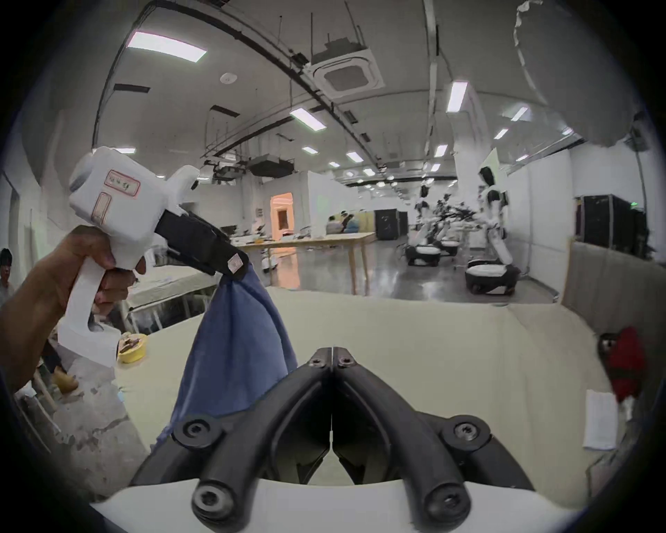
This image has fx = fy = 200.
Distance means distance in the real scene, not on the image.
Any idea how far the point at [200, 135] is from the point at [331, 238]?

25.6 ft

distance from camera to the point at [466, 166]?

13.8 ft

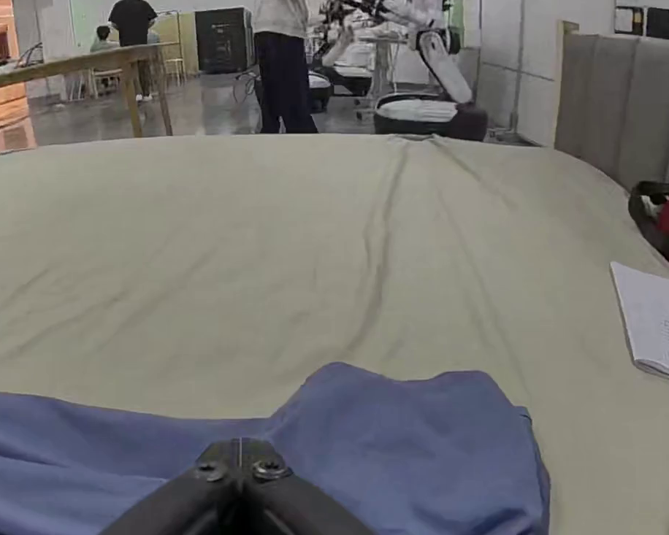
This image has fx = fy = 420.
Any idea how far the point at [11, 236] is from the point at [28, 387]?

1.3 ft

distance from camera to the point at [28, 387]?

0.9 ft

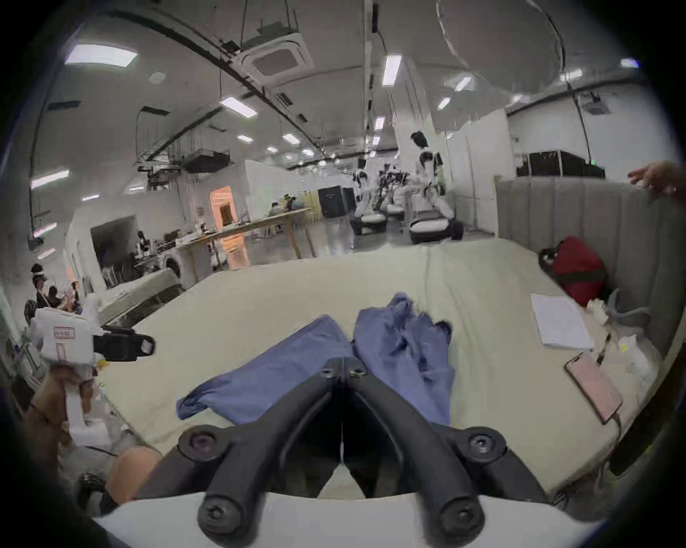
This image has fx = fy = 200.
Any idea how far the point at [324, 330] is from the point at [214, 157]?

24.6 ft

distance from camera to the point at [214, 157]?

16.8 ft

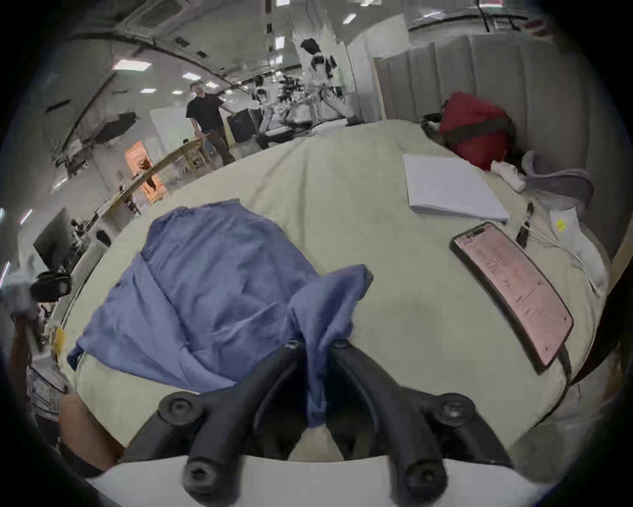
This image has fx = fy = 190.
Any idea how far the point at [194, 254] is from the point at [369, 92]?

11.9 ft

distance from camera to the point at [233, 123]?

19.7 ft

